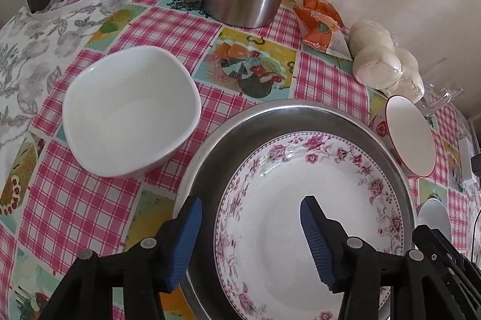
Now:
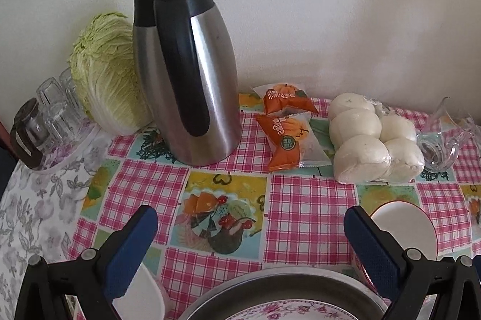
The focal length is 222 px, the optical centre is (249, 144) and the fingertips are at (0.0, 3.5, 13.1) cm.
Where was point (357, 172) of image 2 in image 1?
[376, 71]
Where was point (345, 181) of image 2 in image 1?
[360, 80]
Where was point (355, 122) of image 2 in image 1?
[378, 37]
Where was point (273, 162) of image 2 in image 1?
[307, 38]
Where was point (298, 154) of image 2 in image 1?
[329, 41]
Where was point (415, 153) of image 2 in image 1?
[420, 79]
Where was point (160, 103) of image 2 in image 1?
out of view
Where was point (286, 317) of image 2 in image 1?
[322, 164]
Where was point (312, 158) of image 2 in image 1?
[337, 50]
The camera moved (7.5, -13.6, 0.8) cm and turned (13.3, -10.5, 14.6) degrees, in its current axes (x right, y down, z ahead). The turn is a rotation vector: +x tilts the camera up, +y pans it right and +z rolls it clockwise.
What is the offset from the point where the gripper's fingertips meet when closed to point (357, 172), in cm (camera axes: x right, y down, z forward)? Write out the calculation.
Same point in image 1: (376, 71)
Lens distortion: too large to triangulate
Estimated depth ~ 26.5 cm
Right of the camera ~ 14.2 cm
Down from the camera ~ 3.8 cm
Offset = (right, down, depth) - fingertips = (14.2, 3.8, 26.5) - (0.0, 3.5, 13.1) = (14.2, 0.3, 13.4) cm
Between the fingers? no
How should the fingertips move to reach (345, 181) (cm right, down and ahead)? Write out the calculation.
Same point in image 1: (360, 80)
Lens distortion: too large to triangulate
Estimated depth ~ 28.6 cm
Right of the camera ~ 13.4 cm
Down from the camera ~ 5.3 cm
Offset = (right, down, depth) - fingertips = (13.4, 5.3, 28.6) - (0.0, 3.5, 13.1) = (13.4, 1.8, 15.5) cm
Between the fingers? no
